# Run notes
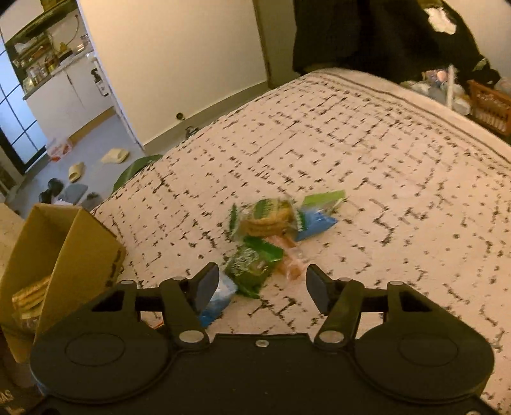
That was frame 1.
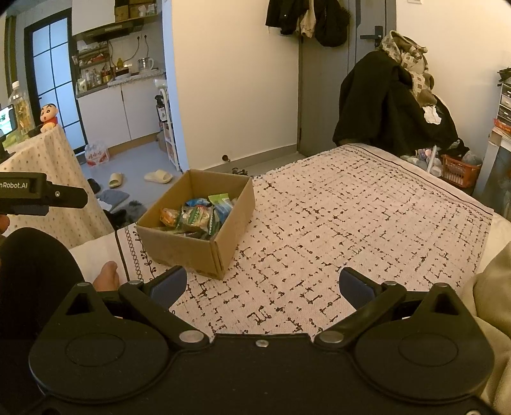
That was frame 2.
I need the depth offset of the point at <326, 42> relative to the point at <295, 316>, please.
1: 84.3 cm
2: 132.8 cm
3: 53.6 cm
1
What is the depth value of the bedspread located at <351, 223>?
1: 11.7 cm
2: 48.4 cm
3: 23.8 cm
2
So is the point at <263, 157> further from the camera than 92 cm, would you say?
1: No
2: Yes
2
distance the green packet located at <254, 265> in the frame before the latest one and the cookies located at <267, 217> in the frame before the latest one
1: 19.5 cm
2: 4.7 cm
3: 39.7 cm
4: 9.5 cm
2
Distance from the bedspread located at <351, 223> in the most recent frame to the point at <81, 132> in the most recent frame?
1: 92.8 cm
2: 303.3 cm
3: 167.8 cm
2
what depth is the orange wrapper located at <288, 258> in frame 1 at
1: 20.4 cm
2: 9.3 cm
1
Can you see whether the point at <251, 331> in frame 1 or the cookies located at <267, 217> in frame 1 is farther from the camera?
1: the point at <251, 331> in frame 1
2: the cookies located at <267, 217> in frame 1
2
